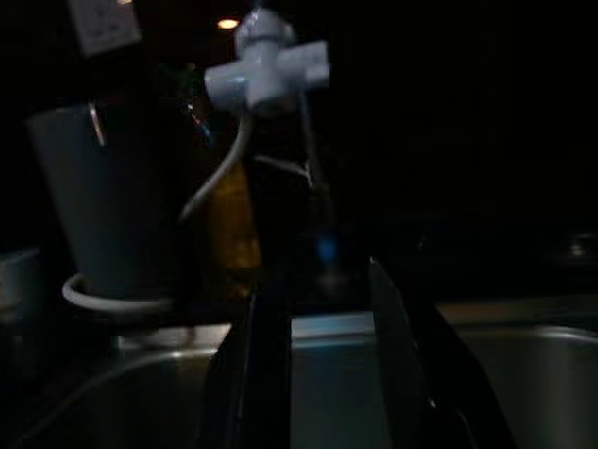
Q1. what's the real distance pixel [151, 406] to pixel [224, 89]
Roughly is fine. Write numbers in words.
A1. thirty-one centimetres

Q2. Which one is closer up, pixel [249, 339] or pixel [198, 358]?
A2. pixel [249, 339]

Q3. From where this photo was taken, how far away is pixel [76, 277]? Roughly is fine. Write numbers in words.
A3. forty-nine centimetres

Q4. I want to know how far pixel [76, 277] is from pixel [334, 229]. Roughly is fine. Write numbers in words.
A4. thirty centimetres

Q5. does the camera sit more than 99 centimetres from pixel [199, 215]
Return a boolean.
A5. false

